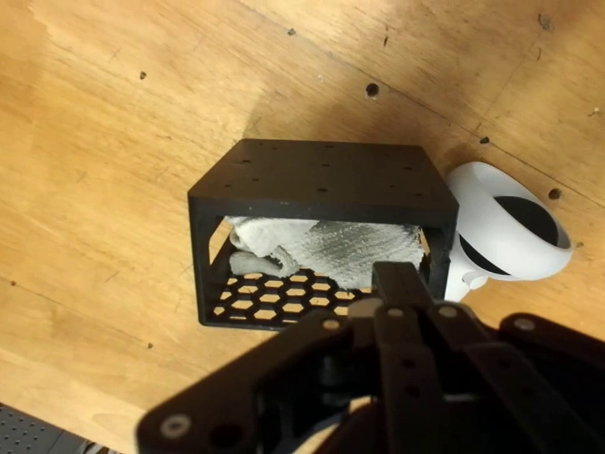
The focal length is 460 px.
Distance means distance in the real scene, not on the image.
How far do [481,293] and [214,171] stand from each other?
0.25m

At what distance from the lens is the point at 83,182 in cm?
38.0

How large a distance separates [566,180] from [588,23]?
107mm

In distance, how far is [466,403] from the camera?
0.10 m

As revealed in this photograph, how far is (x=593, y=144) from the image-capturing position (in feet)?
1.08

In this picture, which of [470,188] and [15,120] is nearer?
[470,188]

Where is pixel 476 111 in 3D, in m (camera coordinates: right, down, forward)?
(0.124, -0.082, 0.329)

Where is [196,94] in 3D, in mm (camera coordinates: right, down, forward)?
(-78, -97, 343)

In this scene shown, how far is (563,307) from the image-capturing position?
1.254 ft

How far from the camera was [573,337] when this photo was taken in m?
0.11

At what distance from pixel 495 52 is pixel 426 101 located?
54 millimetres

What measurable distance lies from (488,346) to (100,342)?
42.0cm

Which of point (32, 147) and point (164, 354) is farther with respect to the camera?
point (164, 354)

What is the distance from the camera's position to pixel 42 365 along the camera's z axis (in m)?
0.46

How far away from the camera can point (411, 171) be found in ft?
0.90

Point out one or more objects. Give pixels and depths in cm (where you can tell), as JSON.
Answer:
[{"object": "white ring-shaped controller", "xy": [489, 233]}, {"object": "white towel", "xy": [365, 248], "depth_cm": 27.4}]

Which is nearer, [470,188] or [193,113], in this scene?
[470,188]

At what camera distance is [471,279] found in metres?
0.34
